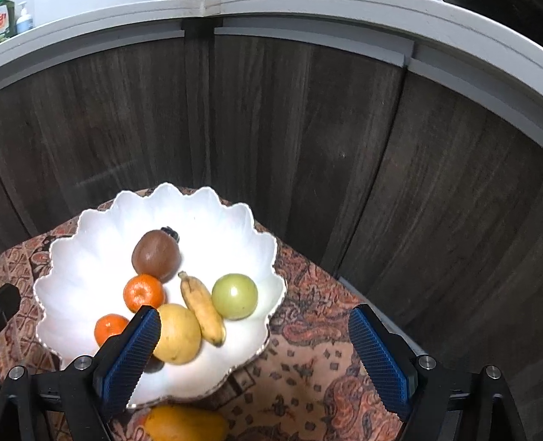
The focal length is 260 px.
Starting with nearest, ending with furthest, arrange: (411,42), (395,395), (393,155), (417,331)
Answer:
1. (395,395)
2. (411,42)
3. (393,155)
4. (417,331)

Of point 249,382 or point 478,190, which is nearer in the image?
point 478,190

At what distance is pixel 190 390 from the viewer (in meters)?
0.178

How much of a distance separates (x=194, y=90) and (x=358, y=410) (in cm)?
58.0

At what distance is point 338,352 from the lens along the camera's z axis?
26.0cm

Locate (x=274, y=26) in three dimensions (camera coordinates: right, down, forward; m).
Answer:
(0.009, -0.261, 0.287)

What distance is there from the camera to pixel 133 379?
72 mm

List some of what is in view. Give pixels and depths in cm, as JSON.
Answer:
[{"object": "yellow fruit", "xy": [178, 333], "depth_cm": 20.7}, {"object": "small banana", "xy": [203, 310], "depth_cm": 25.4}, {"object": "white scalloped bowl", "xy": [88, 256], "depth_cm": 28.3}, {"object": "white counter", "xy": [293, 7], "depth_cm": 23.7}, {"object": "yellow-orange mango", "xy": [186, 427], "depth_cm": 16.4}, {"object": "brown round fruit", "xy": [155, 252], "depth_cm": 28.1}]

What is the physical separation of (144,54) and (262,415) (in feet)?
1.796

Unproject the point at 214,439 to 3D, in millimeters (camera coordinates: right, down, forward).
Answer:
(-45, 187, 166)

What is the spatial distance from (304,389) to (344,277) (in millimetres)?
202

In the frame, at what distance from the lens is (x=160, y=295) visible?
25.8 centimetres

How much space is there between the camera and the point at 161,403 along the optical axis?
187 millimetres

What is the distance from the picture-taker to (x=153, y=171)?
1.696 feet

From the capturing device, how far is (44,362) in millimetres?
192

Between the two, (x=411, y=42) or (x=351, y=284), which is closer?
(x=411, y=42)

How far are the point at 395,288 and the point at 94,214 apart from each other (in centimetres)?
41.7

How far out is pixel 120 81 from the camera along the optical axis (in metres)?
0.360
